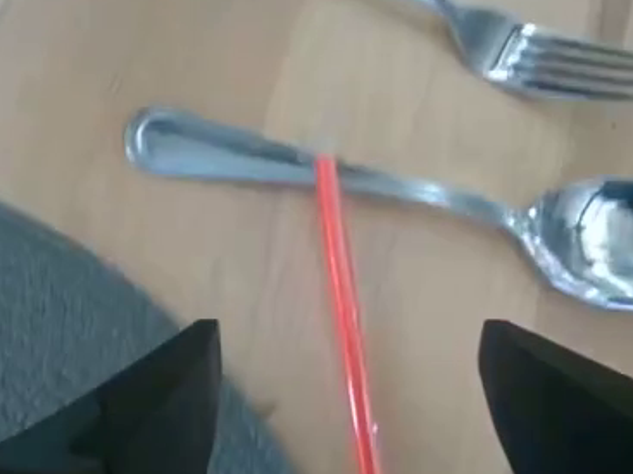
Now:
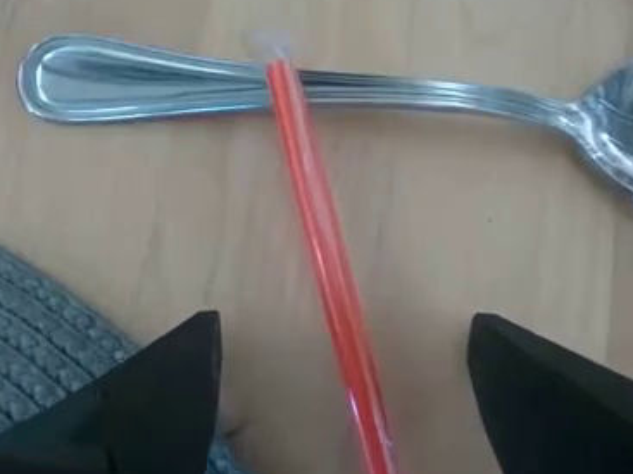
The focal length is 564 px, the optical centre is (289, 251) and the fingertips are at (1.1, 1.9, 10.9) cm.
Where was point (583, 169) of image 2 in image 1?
[521, 260]
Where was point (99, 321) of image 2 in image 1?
[171, 323]
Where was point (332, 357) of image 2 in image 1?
[340, 368]
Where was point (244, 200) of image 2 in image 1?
[282, 250]
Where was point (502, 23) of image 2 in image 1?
[480, 144]
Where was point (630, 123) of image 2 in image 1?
[555, 232]
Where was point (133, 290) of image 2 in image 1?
[198, 304]
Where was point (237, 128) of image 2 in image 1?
[282, 196]
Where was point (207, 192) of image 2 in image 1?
[256, 240]
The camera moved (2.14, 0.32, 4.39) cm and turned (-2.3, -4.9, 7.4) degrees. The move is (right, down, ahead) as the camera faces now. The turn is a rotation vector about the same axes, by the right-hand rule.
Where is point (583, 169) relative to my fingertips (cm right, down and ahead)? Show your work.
Match in image 1: (521, 260)
Lens distortion: small
Without the rotation = (521, 260) rotated by (2.3, 4.9, -7.4) degrees = (578, 203)
Disparity in y = 203 - 169 = 34 px
Pixels from centre = 203 - 251 = -48 px
Depth = (focal length * move down - pixels from centre * move ahead) / disparity = (564 * 0.32 - (-48) * 4.39) / 34 = (180.48 - (-210.72)) / 34 = 391.2 / 34 = 11.5 cm
Right of the camera = (x - centre x) * depth / focal length = (583 - 289) * 11.5 / 564 = 6.0 cm
Down from the camera = (y - centre y) * depth / focal length = (169 - 251) * 11.5 / 564 = -1.7 cm
Offset = (right, down, depth) - fingertips = (6.0, -1.7, 11.5) - (1.1, 1.9, 10.9) = (4.9, -3.6, 0.6) cm
Between the fingers? no
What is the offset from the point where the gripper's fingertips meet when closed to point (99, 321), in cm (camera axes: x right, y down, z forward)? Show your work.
Match in image 1: (171, 323)
Lens distortion: small
Without the rotation = (171, 323) rotated by (2.3, 4.9, -7.4) degrees = (229, 311)
Disparity in x = 229 - 99 = 130 px
Pixels from centre = 229 - 289 = -60 px
Depth = (focal length * move right - pixels from centre * move ahead) / disparity = (564 * 2.14 - (-60) * 4.39) / 130 = (1206.96 - (-263.4)) / 130 = 1470.36 / 130 = 11.3 cm
Right of the camera = (x - centre x) * depth / focal length = (99 - 289) * 11.3 / 564 = -3.8 cm
Down from the camera = (y - centre y) * depth / focal length = (321 - 251) * 11.3 / 564 = 1.4 cm
Offset = (right, down, depth) - fingertips = (-3.8, 1.4, 11.3) - (1.1, 1.9, 10.9) = (-4.9, -0.5, 0.4) cm
Between the fingers? maybe
